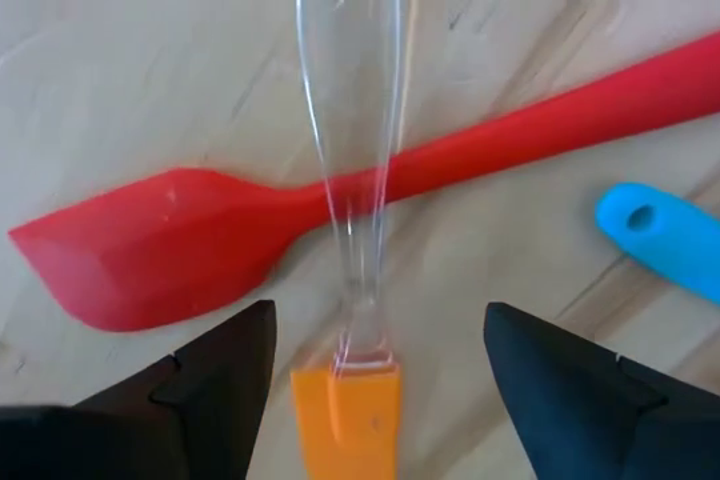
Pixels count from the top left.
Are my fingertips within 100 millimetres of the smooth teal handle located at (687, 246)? Yep.
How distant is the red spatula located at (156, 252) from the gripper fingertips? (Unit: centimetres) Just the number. 5.9
